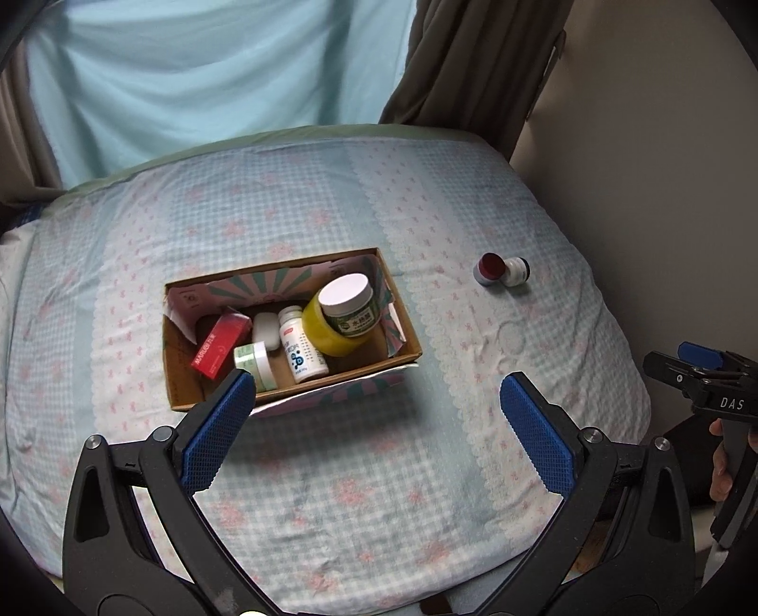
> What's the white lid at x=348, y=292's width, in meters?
0.070
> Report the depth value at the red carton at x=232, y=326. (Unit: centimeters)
39.3
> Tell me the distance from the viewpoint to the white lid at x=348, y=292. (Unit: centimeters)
38.0
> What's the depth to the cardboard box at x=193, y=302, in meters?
0.385
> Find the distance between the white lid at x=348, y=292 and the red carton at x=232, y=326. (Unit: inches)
7.3
